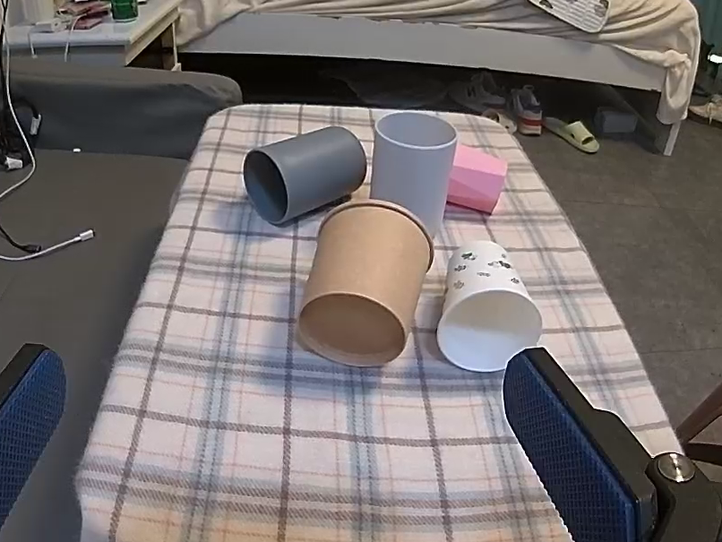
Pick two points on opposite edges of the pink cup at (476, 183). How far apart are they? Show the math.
True size ≈ 6.0 cm
Edge pixels: (470, 210), (484, 151)
Apparent size = √((484 - 470)² + (210 - 151)²) = 61 px
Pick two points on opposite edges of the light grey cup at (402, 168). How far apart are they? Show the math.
True size ≈ 6.6 cm
Edge pixels: (372, 163), (449, 178)
Apparent size = √((449 - 372)² + (178 - 163)²) = 78 px
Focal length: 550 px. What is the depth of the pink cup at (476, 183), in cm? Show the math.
Depth = focal length × true size / apparent size = 550 × 6.0 / 61 = 54.1 cm
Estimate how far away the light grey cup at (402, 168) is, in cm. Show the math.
Depth = focal length × true size / apparent size = 550 × 6.6 / 78 = 46.5 cm
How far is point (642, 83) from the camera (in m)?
1.580
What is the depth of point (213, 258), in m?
0.464
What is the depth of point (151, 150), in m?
1.036
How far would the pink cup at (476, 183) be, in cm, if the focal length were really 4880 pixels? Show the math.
Depth = focal length × true size / apparent size = 4880 × 6.0 / 61 = 480.0 cm
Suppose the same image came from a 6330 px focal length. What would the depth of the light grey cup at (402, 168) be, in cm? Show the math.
Depth = focal length × true size / apparent size = 6330 × 6.6 / 78 = 535.6 cm
